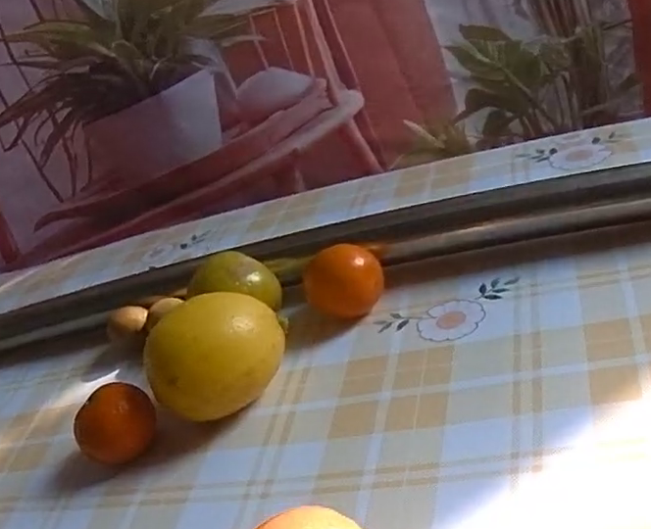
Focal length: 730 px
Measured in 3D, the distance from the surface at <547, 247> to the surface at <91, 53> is 52.1 cm.
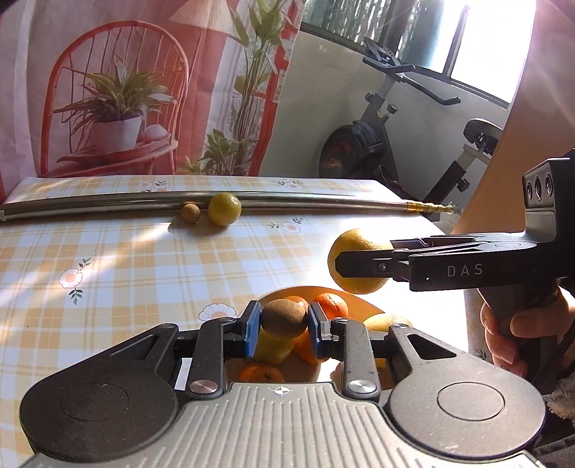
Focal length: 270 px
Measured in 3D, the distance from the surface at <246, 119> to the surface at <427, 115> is 95.9 cm.
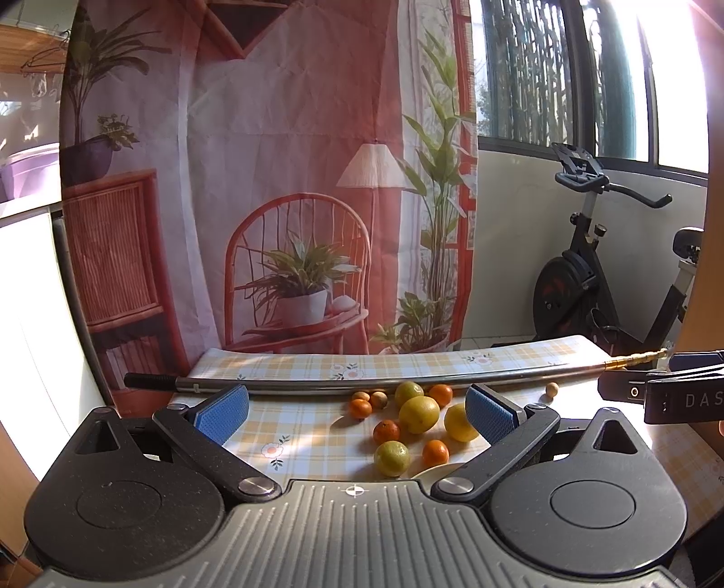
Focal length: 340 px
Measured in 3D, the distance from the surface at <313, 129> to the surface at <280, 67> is 17.6 cm.
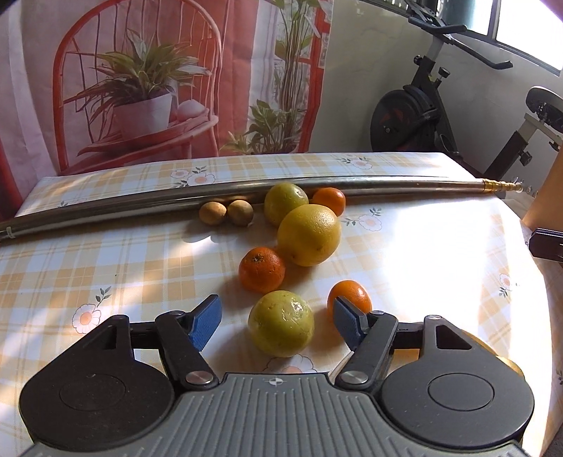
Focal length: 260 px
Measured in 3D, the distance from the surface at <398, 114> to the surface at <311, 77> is 56.8 cm.
